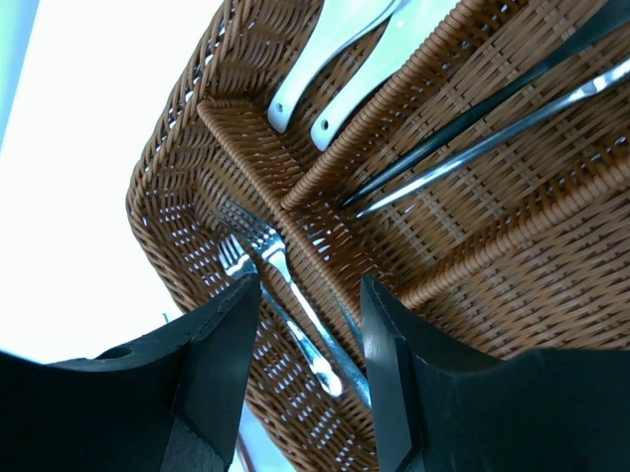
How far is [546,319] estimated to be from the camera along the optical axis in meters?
0.212

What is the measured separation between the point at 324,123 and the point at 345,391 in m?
0.199

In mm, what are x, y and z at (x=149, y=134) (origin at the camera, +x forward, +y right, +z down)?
(360, -152, -93)

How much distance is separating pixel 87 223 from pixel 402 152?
1.279 feet

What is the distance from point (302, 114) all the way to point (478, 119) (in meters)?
0.115

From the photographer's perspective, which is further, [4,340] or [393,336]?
[4,340]

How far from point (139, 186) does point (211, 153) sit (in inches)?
2.29

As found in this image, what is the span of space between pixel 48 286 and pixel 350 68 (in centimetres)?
54.4

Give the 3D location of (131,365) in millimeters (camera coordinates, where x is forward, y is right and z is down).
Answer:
(63, -30, 21)

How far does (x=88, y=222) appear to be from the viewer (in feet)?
1.494

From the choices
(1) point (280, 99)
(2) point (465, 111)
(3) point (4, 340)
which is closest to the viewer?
(2) point (465, 111)

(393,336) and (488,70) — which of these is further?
(488,70)

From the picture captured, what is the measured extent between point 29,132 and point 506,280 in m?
0.552

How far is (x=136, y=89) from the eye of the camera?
0.354m

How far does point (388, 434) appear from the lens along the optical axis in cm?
8.8

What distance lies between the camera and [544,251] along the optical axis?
0.673 feet

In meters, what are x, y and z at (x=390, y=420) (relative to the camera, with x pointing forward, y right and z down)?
(0.084, 0.016, 0.040)

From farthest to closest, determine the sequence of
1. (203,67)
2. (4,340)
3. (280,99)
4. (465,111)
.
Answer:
(4,340)
(280,99)
(203,67)
(465,111)

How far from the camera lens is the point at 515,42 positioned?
18.8 cm

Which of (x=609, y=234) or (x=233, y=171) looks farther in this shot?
(x=233, y=171)

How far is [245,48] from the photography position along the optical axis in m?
0.233

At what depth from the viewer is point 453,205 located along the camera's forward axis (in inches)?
8.86

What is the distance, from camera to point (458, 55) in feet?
0.629
